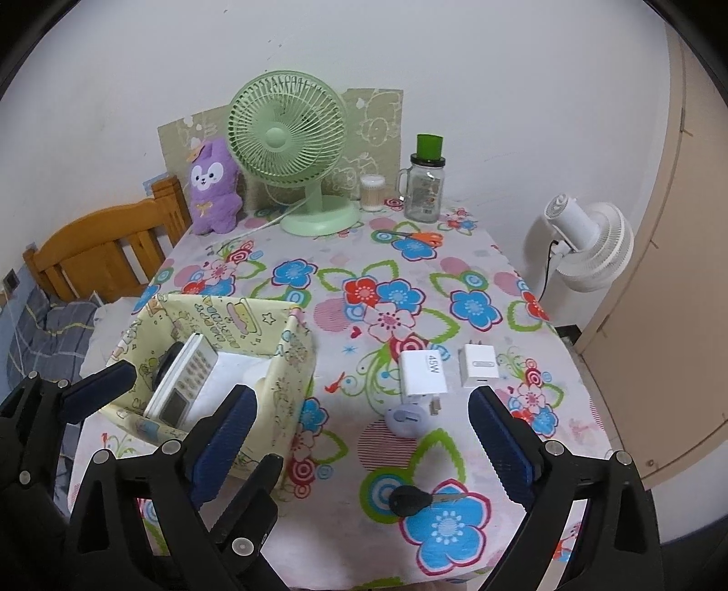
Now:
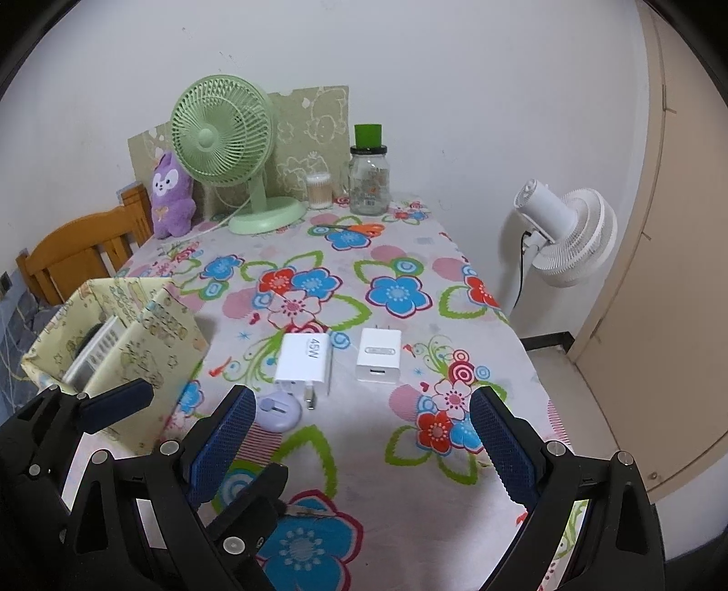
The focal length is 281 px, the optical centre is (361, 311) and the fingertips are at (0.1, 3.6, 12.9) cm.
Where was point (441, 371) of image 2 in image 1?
[520, 377]
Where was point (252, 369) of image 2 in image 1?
[370, 383]
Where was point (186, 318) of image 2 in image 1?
[307, 340]
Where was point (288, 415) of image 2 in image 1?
[420, 422]
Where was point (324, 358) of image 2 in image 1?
[443, 372]
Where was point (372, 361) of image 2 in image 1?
[479, 373]
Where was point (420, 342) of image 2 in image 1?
[501, 353]
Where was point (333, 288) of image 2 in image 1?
[419, 302]
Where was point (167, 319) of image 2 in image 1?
[298, 346]
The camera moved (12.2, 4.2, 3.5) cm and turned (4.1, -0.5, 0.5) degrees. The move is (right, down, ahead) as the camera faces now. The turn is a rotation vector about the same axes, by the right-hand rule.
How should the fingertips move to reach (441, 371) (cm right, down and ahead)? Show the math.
Match in image 1: (520, 377)
Lens distortion: too large to triangulate
Estimated depth: about 25.4 cm
Right of the camera: about 7.6 cm
Down from the camera: about 5.7 cm
From the fingertips = (right, down, depth) - fingertips = (7.6, 5.7, 25.4) - (0.1, 3.6, 12.9) = (7.5, 2.1, 12.5) cm
Between the fingers? no
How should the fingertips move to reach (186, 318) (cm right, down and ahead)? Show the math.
Match in image 1: (307, 340)
Lens distortion: too large to triangulate
Estimated depth: about 23.9 cm
Right of the camera: about -17.3 cm
Down from the camera: about 0.7 cm
From the fingertips = (right, down, depth) - fingertips = (-17.3, 0.7, 23.9) - (0.1, 3.6, 12.9) = (-17.4, -2.9, 11.0) cm
Between the fingers? no
